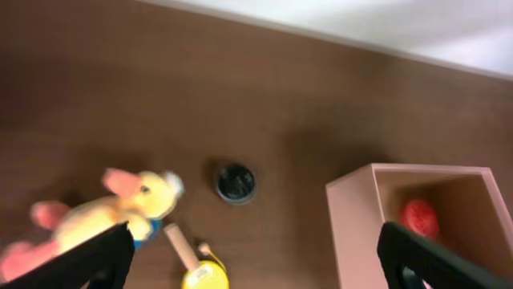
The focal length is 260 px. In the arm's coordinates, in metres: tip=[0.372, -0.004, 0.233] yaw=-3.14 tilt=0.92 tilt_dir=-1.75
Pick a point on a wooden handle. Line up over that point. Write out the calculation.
Wooden handle: pixel (173, 232)
Going straight down, the gripper lands at: (207, 258)
Offset right in the picture ≈ -0.043 m
Offset up in the picture ≈ 0.027 m
Picture right, in the arm's axes = (cos(yaw), sin(yaw)) = (cos(-3.14), sin(-3.14)) = (-1.000, -0.002)
Picture up, in the arm's axes = (-sin(yaw), cos(yaw)) = (0.002, -1.000)
Move = offset right * picture right + offset up * picture up = -0.043 * (-1.000, -0.002) + 0.027 * (0.002, -1.000) = (0.043, -0.027) m
Target = tip + move = (0.372, -0.004) + (0.043, -0.027) = (0.415, -0.031) m
Length of the move = sqrt(0.043^2 + (-0.027)^2) = 0.051 m
Already lined up (within 0.02 m)? 0.051 >= 0.02, so no
